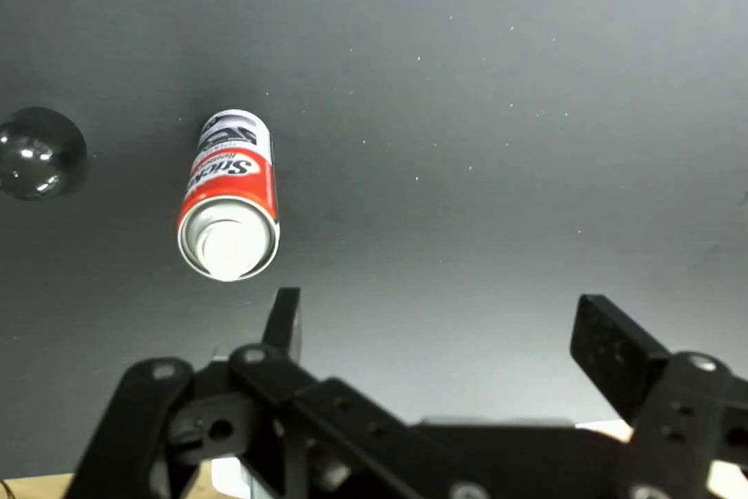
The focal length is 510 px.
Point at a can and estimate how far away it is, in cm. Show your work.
Location: (226, 224)
Edges: (185, 195), (275, 195)
Size in pixels = 275 - 185 = 90 px
Real size ≈ 4.7 cm
Distance from the camera = focal length × real size / size in pixels = 510 × 4.7 / 90 = 26.6 cm
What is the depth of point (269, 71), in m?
0.360
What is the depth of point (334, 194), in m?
0.419
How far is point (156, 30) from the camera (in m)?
0.336
